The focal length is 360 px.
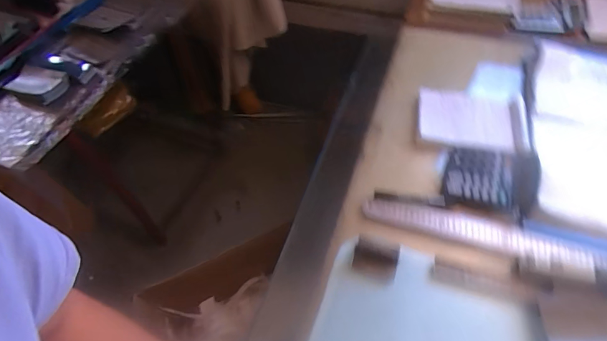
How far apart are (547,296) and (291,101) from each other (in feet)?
4.76

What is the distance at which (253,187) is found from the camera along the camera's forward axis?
1662 millimetres

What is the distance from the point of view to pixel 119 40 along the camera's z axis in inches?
42.77

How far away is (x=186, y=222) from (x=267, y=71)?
2.520 ft

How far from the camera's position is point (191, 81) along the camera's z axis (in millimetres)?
1784

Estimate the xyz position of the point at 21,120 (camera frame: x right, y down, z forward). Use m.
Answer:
(-0.722, -0.129, 0.931)

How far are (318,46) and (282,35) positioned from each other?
0.484 ft

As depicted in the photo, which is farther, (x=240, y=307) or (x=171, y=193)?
(x=171, y=193)

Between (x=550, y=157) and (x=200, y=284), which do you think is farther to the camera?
(x=200, y=284)

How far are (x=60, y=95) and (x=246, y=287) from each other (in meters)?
0.75

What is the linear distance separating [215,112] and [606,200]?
5.311ft

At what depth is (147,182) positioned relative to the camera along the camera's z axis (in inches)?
69.16

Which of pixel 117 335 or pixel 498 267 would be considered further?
pixel 498 267

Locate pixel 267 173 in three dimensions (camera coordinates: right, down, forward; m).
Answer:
(-0.170, 0.016, 1.695)

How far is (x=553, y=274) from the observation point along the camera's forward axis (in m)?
0.53

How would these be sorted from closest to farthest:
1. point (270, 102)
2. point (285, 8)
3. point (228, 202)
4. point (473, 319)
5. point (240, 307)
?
point (473, 319) < point (240, 307) < point (285, 8) < point (228, 202) < point (270, 102)

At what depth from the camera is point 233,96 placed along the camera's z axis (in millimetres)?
1766

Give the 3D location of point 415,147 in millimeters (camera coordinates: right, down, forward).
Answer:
(224, -46, 723)

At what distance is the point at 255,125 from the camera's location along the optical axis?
1883 mm

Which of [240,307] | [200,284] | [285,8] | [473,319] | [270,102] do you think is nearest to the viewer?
[473,319]

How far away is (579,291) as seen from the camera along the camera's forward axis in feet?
1.69

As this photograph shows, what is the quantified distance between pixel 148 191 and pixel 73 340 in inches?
56.29

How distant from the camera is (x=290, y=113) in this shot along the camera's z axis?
187.3cm
